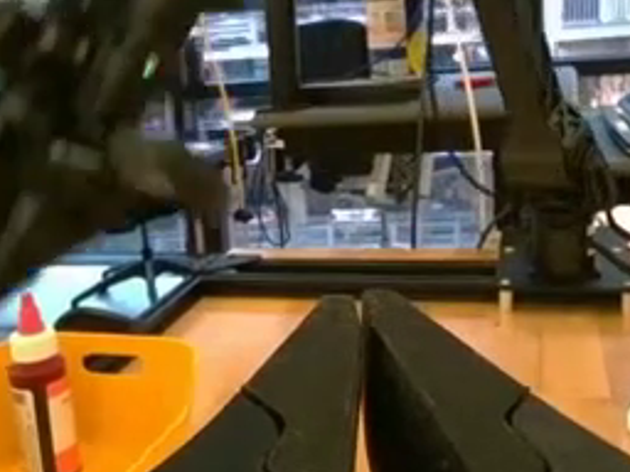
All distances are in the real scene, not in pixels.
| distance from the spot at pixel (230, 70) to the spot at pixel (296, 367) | 3301 mm. |
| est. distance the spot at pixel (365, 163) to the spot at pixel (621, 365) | 611 mm. |
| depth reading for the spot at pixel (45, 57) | 357 mm. |
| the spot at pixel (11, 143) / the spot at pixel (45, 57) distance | 47 mm. |
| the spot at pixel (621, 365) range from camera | 616 mm. |
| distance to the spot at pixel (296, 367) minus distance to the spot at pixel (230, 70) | -3205 mm. |
